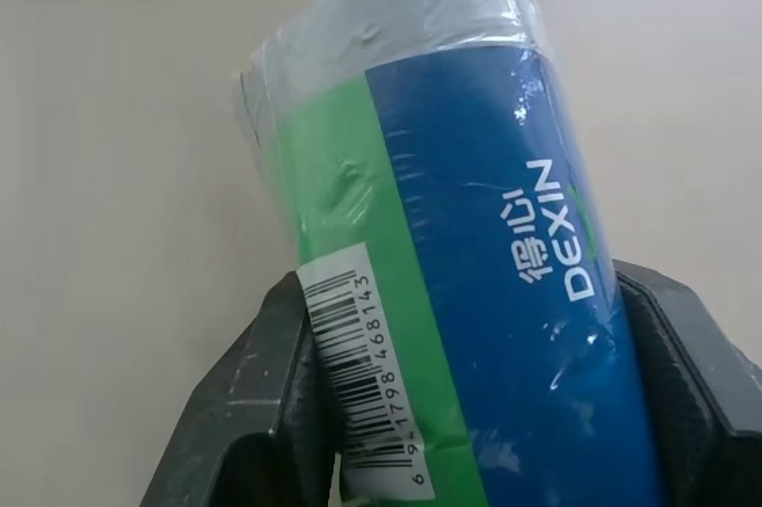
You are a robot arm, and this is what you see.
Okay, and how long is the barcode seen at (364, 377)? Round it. 3 cm
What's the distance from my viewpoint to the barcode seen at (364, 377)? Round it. 7 cm
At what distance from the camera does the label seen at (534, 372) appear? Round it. 6 cm
